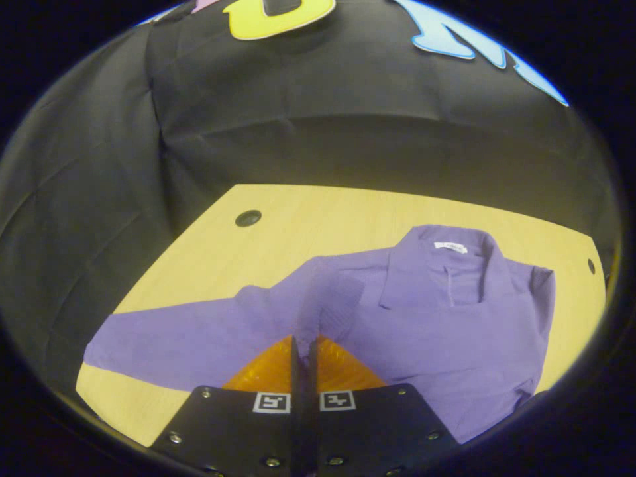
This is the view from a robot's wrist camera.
Quick one: depth of point (x=269, y=143)? 17 inches.
How far is the pale wooden table at (x=302, y=218) from the purple long-sleeved collared garment at (x=421, y=318)? 10 inches.
distance from point (x=169, y=360) to point (x=230, y=183)? 20 inches.
Estimate the camera's range to the pale wooden table at (x=302, y=218). 14 inches.
i need the depth for the purple long-sleeved collared garment at (x=421, y=318) 8 inches.
What distance is there between point (x=193, y=379) and point (x=272, y=156)? 19 inches.
